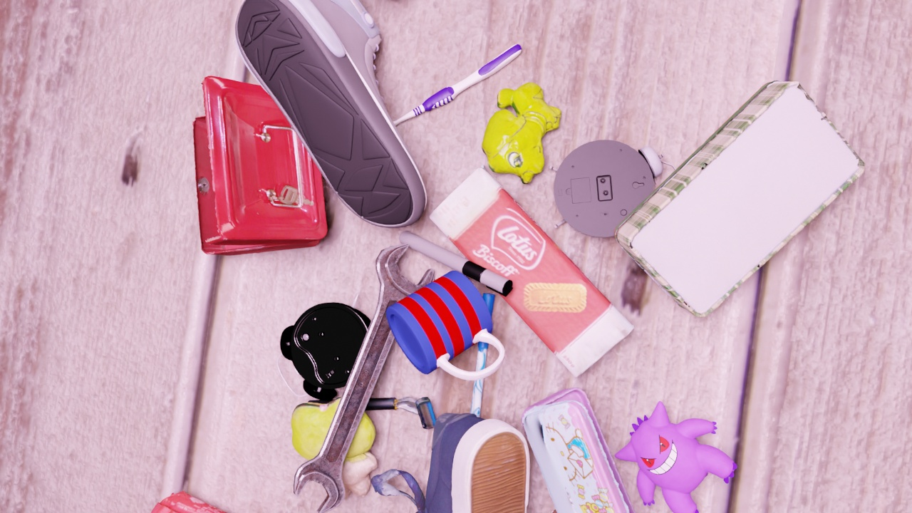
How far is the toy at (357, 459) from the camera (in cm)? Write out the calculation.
Edge pixels: (298, 405), (365, 494)
Actual size: about 11.6 cm
Size in pixels = sqrt((365 - 298)^2 + (494 - 405)^2) = 111 px
Focal length: about 650 px
Depth = focal length * actual size / size in pixels = 650 * 11.6 / 111 = 67.9 cm
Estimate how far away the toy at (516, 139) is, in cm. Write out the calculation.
Edge pixels: (534, 83), (501, 173)
Actual size: about 9.8 cm
Size in pixels = sqrt((534 - 501)^2 + (173 - 83)^2) = 96 px
Depth = focal length * actual size / size in pixels = 650 * 9.8 / 96 = 66.4 cm
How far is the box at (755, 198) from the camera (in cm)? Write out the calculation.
Edge pixels: (654, 278), (825, 115)
Actual size: about 21.6 cm
Size in pixels = sqrt((825 - 654)^2 + (278 - 115)^2) = 236 px
Depth = focal length * actual size / size in pixels = 650 * 21.6 / 236 = 59.5 cm
